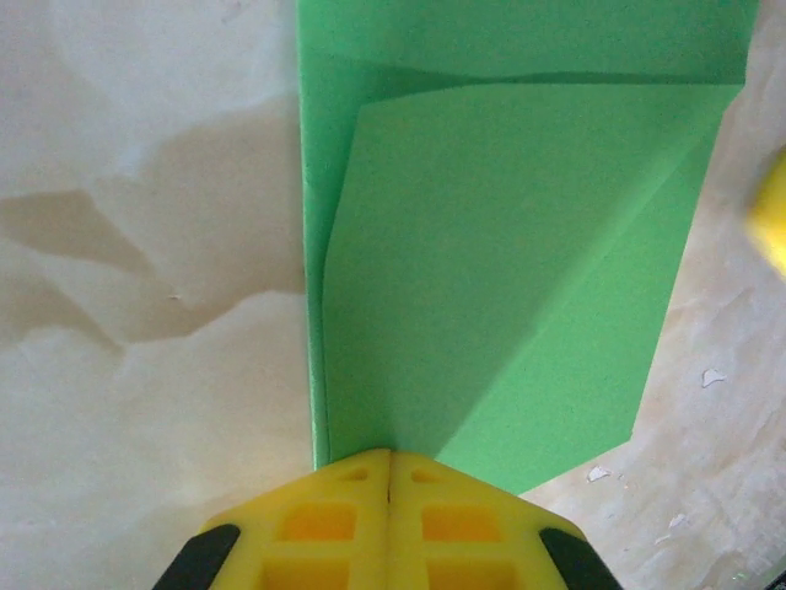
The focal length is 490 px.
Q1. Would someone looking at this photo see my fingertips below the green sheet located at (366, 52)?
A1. yes

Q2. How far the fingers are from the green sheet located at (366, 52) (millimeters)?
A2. 73mm

